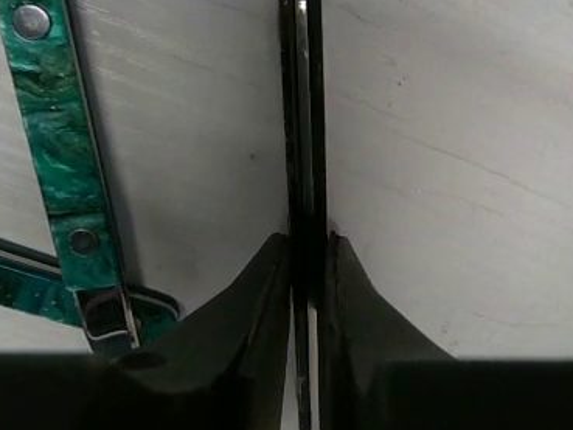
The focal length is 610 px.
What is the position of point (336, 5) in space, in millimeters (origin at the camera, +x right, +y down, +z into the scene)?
(11, -45, 128)

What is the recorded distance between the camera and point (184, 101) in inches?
5.35

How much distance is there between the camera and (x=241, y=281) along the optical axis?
0.369ft

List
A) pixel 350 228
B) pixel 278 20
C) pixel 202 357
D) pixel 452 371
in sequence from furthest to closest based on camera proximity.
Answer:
pixel 350 228
pixel 278 20
pixel 202 357
pixel 452 371

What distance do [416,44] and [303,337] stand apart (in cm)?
7.7

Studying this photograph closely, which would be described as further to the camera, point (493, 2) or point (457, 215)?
point (457, 215)

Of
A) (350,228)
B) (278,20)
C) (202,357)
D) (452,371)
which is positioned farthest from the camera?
(350,228)

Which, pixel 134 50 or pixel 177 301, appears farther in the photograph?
pixel 177 301

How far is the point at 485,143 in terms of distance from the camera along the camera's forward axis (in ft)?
0.477

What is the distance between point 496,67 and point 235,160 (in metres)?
0.065

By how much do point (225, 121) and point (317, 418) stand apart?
90 mm

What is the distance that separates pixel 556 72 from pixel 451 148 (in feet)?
0.101

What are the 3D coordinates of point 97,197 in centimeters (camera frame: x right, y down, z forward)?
(-4.1, -0.4, 13.7)

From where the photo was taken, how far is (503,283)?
165 millimetres

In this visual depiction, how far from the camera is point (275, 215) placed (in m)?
0.150

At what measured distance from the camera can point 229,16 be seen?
12.8cm

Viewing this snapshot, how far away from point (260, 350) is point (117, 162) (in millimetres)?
65

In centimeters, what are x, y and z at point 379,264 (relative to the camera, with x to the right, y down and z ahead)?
(2.5, 1.3, 16.0)

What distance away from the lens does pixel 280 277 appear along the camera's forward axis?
12.8 cm

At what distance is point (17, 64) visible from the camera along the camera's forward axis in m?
0.122

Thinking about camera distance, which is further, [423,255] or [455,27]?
[423,255]

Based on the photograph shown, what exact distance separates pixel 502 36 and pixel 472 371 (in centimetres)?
11.8

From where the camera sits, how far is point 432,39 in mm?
133
